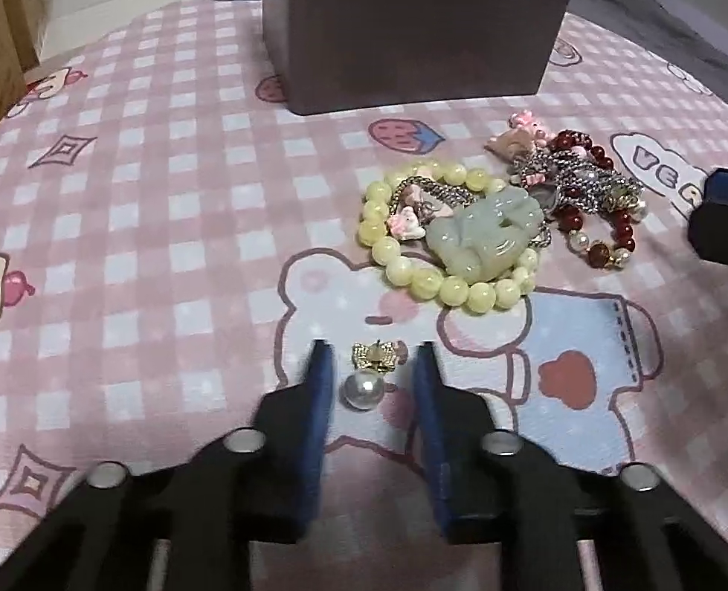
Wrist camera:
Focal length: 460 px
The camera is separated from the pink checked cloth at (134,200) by 0.156 m.
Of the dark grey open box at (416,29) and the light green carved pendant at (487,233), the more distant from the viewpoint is the dark grey open box.
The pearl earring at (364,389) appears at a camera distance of 0.125 m.
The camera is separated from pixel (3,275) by 0.130 m.
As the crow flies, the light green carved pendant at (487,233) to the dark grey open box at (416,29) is 0.097 m.
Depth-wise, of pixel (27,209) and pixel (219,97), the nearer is pixel (27,209).
